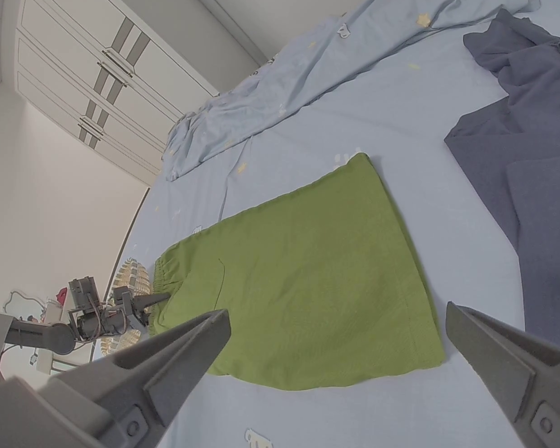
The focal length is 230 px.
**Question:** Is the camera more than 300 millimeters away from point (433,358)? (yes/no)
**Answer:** No.

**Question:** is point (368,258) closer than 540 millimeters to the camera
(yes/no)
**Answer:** Yes.

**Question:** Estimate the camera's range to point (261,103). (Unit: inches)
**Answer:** Depth: 23.2 inches.

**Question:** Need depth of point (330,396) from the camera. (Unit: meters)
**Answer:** I'd estimate 0.210 meters.

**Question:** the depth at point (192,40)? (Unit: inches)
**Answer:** Estimated at 40.8 inches.

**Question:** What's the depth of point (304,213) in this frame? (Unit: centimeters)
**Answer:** Its depth is about 33.5 centimeters.

